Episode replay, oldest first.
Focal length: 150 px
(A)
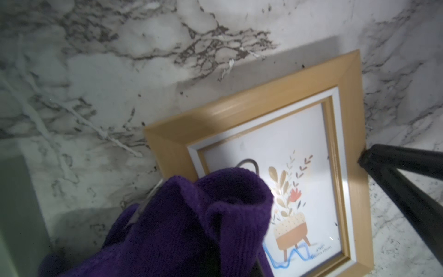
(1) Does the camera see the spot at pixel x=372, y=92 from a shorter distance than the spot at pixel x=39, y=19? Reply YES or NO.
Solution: NO
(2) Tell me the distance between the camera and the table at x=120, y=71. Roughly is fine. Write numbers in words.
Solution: three inches
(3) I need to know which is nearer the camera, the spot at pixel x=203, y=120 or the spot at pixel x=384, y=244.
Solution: the spot at pixel x=203, y=120
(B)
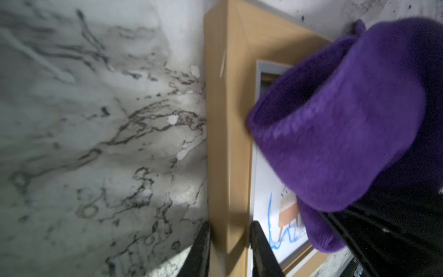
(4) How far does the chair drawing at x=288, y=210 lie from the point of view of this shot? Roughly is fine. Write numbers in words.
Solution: five inches
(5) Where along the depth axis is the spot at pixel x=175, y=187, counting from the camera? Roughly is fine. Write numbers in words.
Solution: three inches
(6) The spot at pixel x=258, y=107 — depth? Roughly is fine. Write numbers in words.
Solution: three inches
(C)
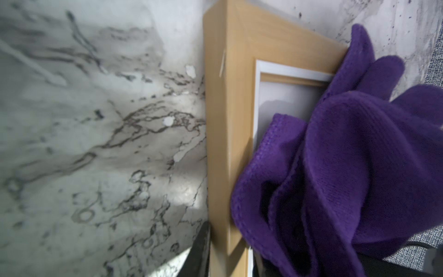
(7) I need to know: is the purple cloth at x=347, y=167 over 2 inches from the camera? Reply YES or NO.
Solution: YES
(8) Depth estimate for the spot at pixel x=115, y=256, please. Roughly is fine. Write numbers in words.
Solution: three inches
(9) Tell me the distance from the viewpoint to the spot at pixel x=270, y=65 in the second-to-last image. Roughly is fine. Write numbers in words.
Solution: three inches
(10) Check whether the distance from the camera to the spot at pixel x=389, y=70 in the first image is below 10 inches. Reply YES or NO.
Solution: YES
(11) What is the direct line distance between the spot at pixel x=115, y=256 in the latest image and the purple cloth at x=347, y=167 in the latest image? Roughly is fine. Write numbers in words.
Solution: five inches
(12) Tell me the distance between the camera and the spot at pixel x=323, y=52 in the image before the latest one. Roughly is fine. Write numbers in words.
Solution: three inches
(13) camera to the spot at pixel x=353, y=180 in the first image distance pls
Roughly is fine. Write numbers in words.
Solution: five inches
